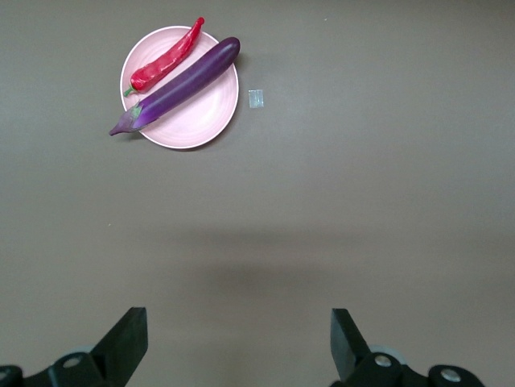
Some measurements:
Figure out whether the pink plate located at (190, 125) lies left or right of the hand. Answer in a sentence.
To line up with the pink plate located at (190, 125), the gripper must shift left.
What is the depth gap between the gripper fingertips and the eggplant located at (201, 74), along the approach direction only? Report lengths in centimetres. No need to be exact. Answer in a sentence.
The approach depth from the fingertips to the eggplant located at (201, 74) is about 35 centimetres.
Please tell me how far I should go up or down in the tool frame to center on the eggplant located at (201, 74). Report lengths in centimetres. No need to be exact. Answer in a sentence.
The TCP, moving up or down in the gripper's own frame to center on the eggplant located at (201, 74), needs to go 23 centimetres up.
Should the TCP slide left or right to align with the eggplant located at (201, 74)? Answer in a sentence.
To reach the eggplant located at (201, 74), the hand has to go left.
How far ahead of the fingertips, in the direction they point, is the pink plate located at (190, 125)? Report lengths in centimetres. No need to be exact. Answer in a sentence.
In the pointing direction, the distance still to close between the jaws and the pink plate located at (190, 125) is 39 centimetres.
